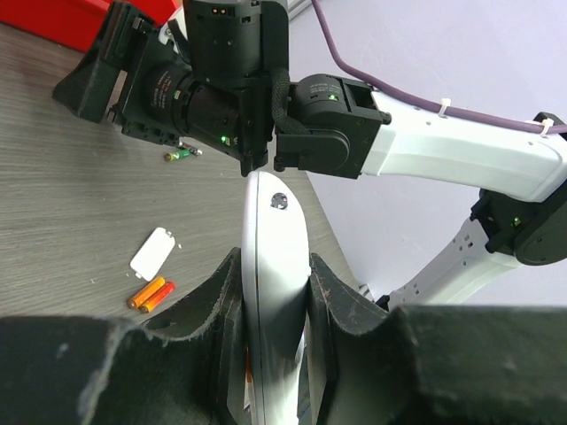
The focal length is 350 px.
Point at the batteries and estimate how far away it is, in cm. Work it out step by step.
Pixel: (151, 294)
Edges: (128, 307), (164, 279)
Apparent size = √((164 - 128)² + (307 - 279)²) = 46 px
Real size ≈ 4.3 cm
Depth = focal length · real size / apparent size = 350 · 4.3 / 46 = 32.7 cm
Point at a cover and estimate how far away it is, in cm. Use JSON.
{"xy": [153, 252], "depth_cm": 35.5}
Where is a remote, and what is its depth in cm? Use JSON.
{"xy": [275, 256], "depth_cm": 9.7}
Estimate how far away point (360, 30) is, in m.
0.836
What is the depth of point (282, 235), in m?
0.099
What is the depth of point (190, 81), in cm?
27.4
